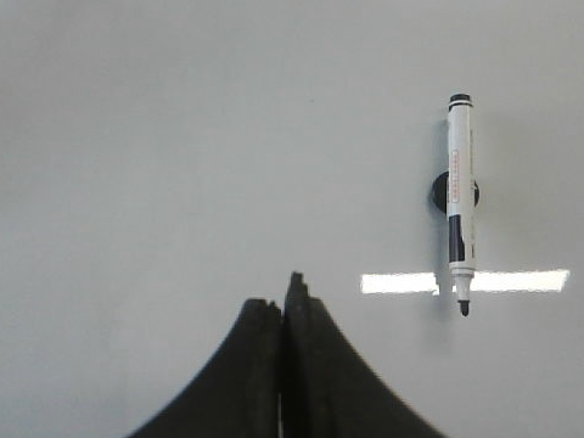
Operator: Estimate the real-world distance between the point at (x=337, y=400) and the point at (x=1, y=276). Give it in centimetres.
Robot: The distance is about 36.0 cm.
Operator: need distance the point at (x=458, y=296) to the point at (x=398, y=60)
Give it in centimetres.
Robot: roughly 16.4 cm
Operator: How far off is the point at (x=337, y=400) from whoever took this picture, in centimetres?
Robot: 8.2 cm or so.
